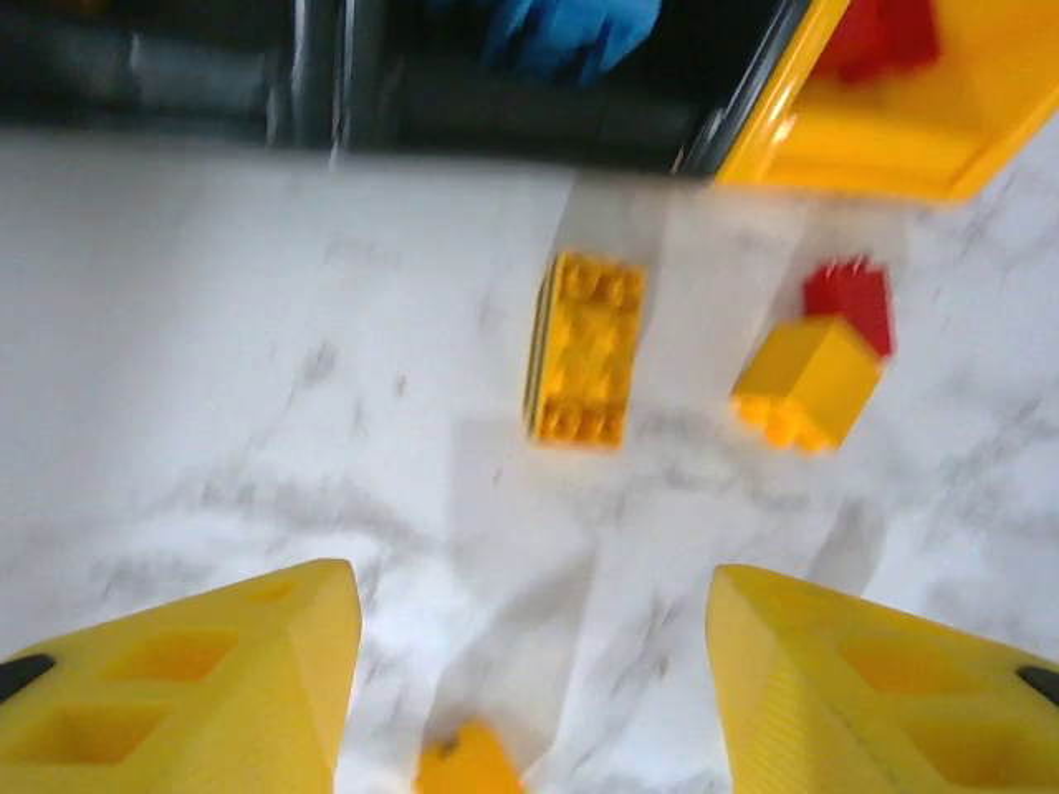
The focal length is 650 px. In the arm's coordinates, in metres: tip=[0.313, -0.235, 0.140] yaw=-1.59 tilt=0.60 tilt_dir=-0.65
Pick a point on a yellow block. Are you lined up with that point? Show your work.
Yellow block: at (808, 381)
Where the gripper would land if lowered vertically: (391, 469)
Error right in the image ≈ 0.142 m
Error up in the image ≈ 0.030 m
Image right, in the arm's axes = (cos(yaw), sin(yaw)) = (cos(-1.59), sin(-1.59)) = (-0.019, -1.000)
Image up, in the arm's axes = (-sin(yaw), cos(yaw)) = (1.000, -0.019)
Move = error right · image right + error up · image up = 0.142 · (-0.019, -1.000) + 0.030 · (1.000, -0.019) = (0.027, -0.143) m
Target = tip + move = (0.313, -0.235) + (0.027, -0.143) = (0.340, -0.378) m
Length of the move = √(0.027² + (-0.143)²) = 0.146 m
Lined up (within 0.02 m)? 0.146 ≥ 0.02, so no
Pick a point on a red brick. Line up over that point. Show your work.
Red brick: at (852, 298)
Where the gripper would land if lowered vertically: (391, 469)
Error right in the image ≈ 0.177 m
Error up in the image ≈ 0.061 m
Image right, in the arm's axes = (cos(yaw), sin(yaw)) = (cos(-1.59), sin(-1.59)) = (-0.019, -1.000)
Image up, in the arm's axes = (-sin(yaw), cos(yaw)) = (1.000, -0.019)
Move = error right · image right + error up · image up = 0.177 · (-0.019, -1.000) + 0.061 · (1.000, -0.019) = (0.058, -0.178) m
Target = tip + move = (0.313, -0.235) + (0.058, -0.178) = (0.371, -0.413) m
Length of the move = √(0.058² + (-0.178)²) = 0.187 m
Already lined up (within 0.02 m)? 0.187 ≥ 0.02, so no
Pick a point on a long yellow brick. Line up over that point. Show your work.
Long yellow brick: at (583, 348)
Where the gripper would land if lowered vertically: (391, 469)
Error right in the image ≈ 0.059 m
Error up in the image ≈ 0.040 m
Image right, in the arm's axes = (cos(yaw), sin(yaw)) = (cos(-1.59), sin(-1.59)) = (-0.019, -1.000)
Image up, in the arm's axes = (-sin(yaw), cos(yaw)) = (1.000, -0.019)
Move = error right · image right + error up · image up = 0.059 · (-0.019, -1.000) + 0.040 · (1.000, -0.019) = (0.039, -0.060) m
Target = tip + move = (0.313, -0.235) + (0.039, -0.060) = (0.352, -0.295) m
Length of the move = √(0.039² + (-0.060)²) = 0.072 m
Already lined up (within 0.02 m)? 0.072 ≥ 0.02, so no
